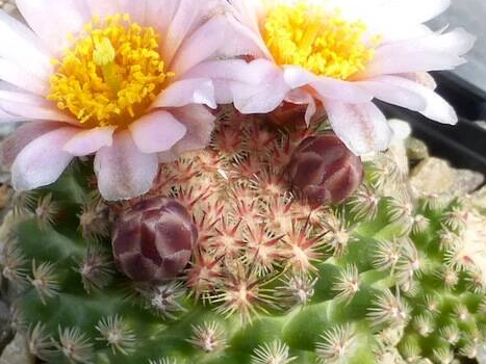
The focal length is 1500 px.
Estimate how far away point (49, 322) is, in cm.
15.8
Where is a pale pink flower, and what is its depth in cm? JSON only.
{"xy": [96, 60], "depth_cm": 14.1}
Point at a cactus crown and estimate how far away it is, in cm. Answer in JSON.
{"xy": [254, 303], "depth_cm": 14.9}
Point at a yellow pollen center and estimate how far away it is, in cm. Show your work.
Position in the image: (110, 73)
Endpoints: (62, 109), (157, 35)
Apparent size = sqrt((157 - 62)^2 + (109 - 35)^2) = 120 px
Physical size ≈ 1.1 cm
Distance = focal length * physical size / apparent size = 1500 * 1.1 / 120 = 13.8 cm
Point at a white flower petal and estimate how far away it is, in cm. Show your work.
Position in the image: (421, 54)
Endpoints: (365, 67), (475, 39)
Apparent size = sqrt((475 - 365)^2 + (67 - 39)^2) = 114 px
Physical size ≈ 1.1 cm
Distance = focal length * physical size / apparent size = 1500 * 1.1 / 114 = 14.5 cm
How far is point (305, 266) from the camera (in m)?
0.149
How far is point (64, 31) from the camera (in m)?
0.146
